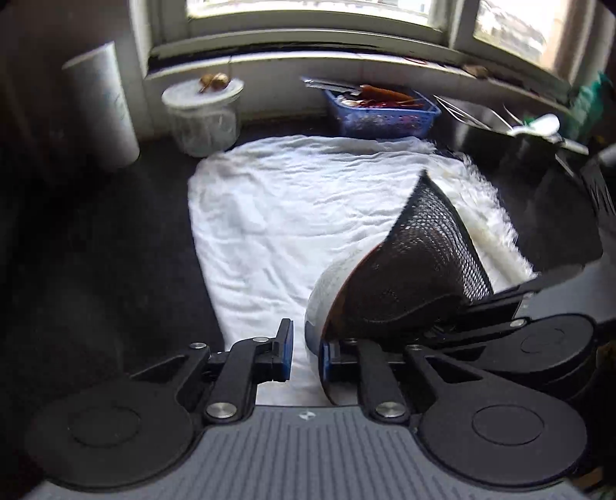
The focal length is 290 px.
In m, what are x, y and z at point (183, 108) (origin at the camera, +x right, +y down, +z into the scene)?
(-0.135, -0.165, 0.268)

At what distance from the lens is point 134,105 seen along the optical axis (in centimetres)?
31.7

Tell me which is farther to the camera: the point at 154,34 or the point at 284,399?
the point at 154,34

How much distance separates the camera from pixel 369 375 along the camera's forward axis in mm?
75

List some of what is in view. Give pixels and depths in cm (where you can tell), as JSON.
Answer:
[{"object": "blue basket", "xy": [383, 112], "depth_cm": 32.6}, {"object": "white bowl", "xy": [322, 304]}, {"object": "white towel", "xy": [277, 215], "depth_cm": 26.8}, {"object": "paper towel roll", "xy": [102, 104], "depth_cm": 24.5}, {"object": "lidded glass jar", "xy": [202, 115]}]

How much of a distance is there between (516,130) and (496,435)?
0.477 meters

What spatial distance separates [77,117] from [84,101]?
3.5cm

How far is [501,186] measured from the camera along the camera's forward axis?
13.09 inches

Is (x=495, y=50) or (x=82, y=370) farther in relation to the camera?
(x=495, y=50)

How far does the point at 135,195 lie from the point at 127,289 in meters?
0.132

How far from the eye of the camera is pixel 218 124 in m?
0.301

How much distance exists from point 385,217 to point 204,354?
0.229 metres

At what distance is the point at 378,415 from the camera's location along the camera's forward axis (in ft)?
0.188

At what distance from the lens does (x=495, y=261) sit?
24.2 centimetres

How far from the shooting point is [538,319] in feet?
0.287

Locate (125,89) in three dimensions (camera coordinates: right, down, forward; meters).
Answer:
(-0.253, -0.236, 0.294)

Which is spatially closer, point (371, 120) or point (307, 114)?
point (371, 120)

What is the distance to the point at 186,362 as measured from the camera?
0.080m
